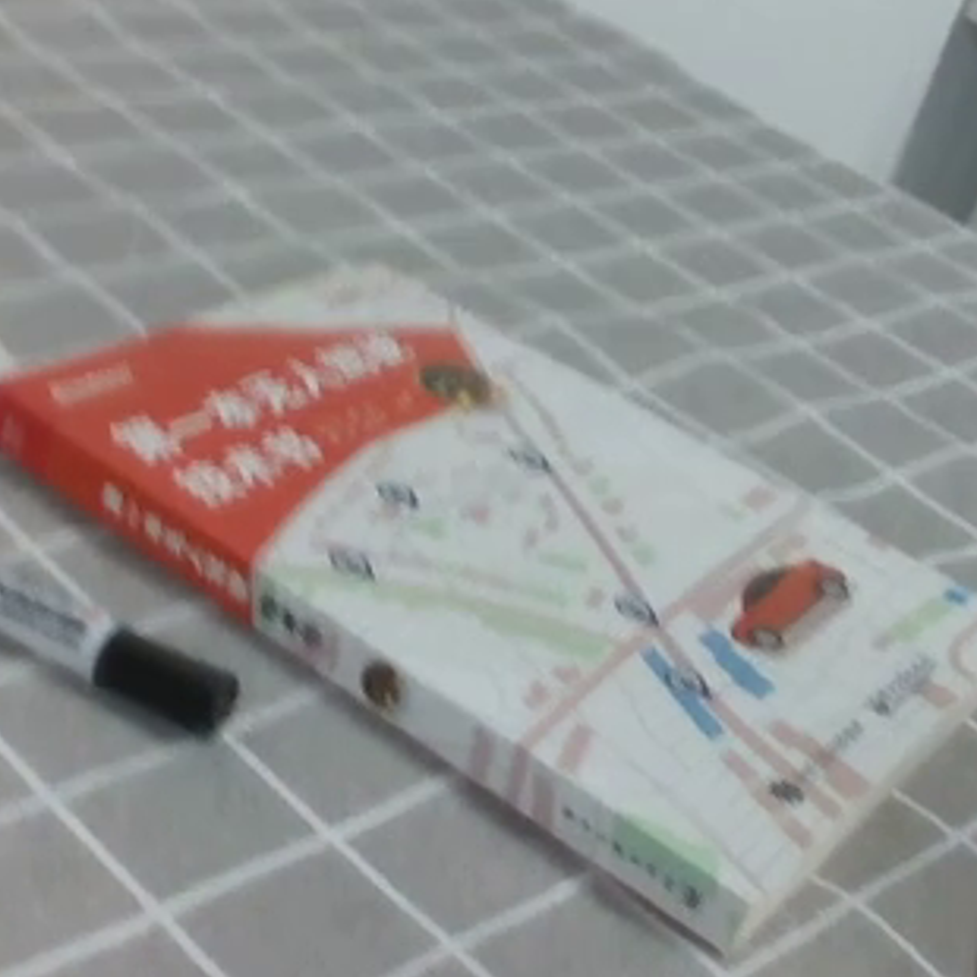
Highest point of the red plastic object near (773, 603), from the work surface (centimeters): 1.6
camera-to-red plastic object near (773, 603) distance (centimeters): 52.5
